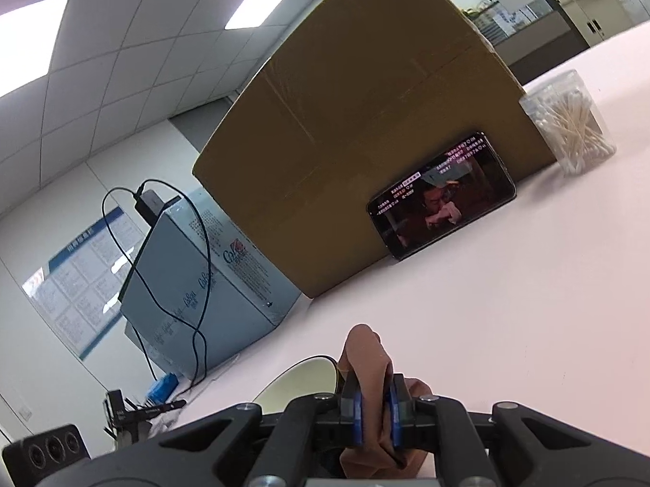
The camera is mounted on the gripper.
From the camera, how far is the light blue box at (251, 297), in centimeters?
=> About 60.2 cm.
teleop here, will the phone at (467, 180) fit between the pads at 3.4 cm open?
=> No.
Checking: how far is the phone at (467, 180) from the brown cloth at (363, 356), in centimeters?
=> About 28.5 cm.
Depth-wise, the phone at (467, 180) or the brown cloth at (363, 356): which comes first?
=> The brown cloth.
